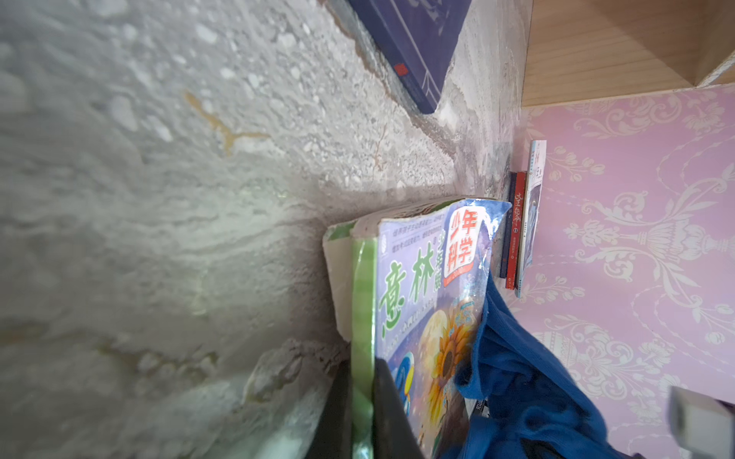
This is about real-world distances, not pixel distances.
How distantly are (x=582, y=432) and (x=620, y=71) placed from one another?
45.9 centimetres

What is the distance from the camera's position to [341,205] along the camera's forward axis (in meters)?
0.099

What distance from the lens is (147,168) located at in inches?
2.00

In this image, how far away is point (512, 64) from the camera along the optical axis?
1.179ft

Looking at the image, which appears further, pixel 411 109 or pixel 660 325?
pixel 660 325

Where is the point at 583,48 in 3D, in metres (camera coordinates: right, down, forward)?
(0.346, -0.263, 0.407)

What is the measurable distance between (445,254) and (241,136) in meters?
0.138

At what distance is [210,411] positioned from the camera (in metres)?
0.067

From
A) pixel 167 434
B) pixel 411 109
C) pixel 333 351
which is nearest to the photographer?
pixel 167 434

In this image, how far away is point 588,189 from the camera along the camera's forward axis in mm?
574

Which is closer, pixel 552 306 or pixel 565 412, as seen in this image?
pixel 565 412

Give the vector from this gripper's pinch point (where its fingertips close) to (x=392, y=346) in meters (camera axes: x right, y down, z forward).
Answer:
(0.013, 0.002, 0.023)

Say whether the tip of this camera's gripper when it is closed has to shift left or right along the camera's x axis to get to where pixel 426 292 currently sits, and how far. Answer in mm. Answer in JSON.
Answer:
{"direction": "right", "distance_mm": 36}

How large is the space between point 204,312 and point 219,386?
2.1 cm

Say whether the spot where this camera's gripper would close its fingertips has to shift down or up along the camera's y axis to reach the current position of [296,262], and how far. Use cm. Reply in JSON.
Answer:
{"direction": "up", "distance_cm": 3.9}

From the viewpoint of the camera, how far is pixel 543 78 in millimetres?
438

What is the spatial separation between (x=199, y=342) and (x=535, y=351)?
288mm

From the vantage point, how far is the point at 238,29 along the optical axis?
62 mm

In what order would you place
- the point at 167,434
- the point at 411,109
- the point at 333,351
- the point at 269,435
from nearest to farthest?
the point at 167,434 → the point at 269,435 → the point at 333,351 → the point at 411,109

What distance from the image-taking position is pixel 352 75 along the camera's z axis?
9.6 centimetres

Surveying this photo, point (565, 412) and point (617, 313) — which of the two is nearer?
point (565, 412)

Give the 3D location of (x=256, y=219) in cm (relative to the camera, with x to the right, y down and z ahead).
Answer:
(-3.0, -0.2, 7.1)

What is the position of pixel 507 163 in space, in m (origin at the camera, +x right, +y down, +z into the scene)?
(0.232, -0.095, 0.419)

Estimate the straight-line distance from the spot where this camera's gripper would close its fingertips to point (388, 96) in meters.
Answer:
0.108

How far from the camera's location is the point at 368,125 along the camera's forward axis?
108mm

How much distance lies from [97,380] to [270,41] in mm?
80

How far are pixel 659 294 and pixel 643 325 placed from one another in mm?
69
